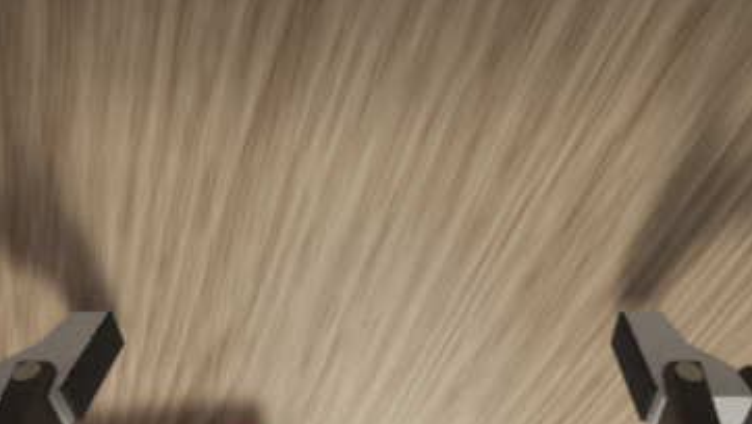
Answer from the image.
left or right of the gripper, the point at (x=520, y=40)? -> right
From the tips of the fingers, how far forward along the approach axis is the point at (x=520, y=40)? I need it in cm. Digits only. -> 0.6
